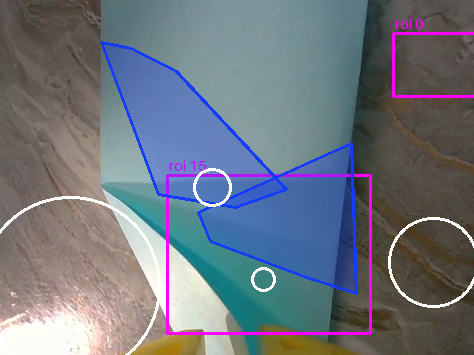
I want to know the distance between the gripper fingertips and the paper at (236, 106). 63 mm
